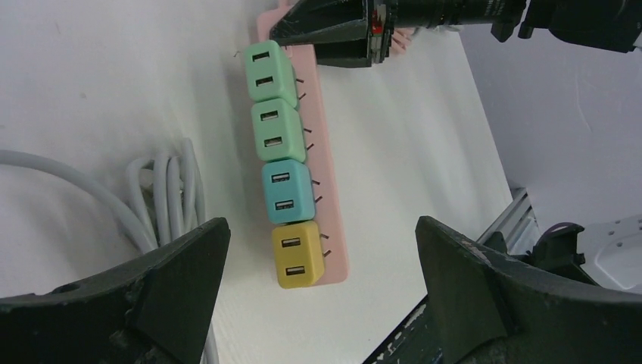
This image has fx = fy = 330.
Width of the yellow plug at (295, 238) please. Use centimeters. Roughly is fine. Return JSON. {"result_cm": 3}
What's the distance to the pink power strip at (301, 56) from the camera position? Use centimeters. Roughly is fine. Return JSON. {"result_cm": 25}
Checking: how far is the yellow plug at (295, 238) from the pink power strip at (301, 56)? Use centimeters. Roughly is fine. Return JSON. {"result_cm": 14}
